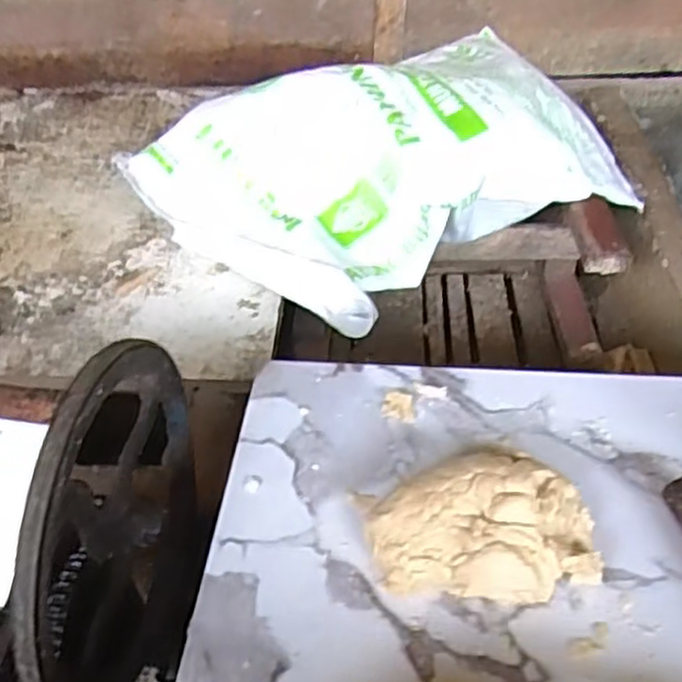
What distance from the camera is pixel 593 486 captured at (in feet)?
1.71

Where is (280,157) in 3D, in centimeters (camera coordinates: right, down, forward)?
(-8.6, -26.1, 102.7)

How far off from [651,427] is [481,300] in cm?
71.0

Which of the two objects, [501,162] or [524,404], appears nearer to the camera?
[524,404]

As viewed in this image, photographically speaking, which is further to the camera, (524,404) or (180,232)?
(180,232)

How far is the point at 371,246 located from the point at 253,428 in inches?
19.15

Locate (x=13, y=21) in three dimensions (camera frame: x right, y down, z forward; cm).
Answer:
(-64.0, -62.5, 140.7)

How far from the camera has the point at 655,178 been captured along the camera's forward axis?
119.9cm

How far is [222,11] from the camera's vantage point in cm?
140.3

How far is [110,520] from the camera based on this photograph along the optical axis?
0.50 meters

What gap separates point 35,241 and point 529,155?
2.447ft

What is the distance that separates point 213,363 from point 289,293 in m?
0.13

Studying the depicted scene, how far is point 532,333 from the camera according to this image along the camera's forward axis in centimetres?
118.6

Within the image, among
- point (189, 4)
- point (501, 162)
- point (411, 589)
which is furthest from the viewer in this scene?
point (189, 4)

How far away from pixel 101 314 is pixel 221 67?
713mm

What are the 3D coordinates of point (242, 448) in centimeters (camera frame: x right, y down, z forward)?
(-7.7, 8.3, 56.0)

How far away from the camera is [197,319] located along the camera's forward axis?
3.223 ft

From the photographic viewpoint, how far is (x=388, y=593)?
0.47 metres

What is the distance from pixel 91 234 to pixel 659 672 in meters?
0.97

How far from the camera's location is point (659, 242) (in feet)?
3.52

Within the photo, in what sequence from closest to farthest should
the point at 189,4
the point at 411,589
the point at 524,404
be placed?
the point at 411,589 < the point at 524,404 < the point at 189,4

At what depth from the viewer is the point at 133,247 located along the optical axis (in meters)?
1.09

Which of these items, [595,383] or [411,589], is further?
[595,383]
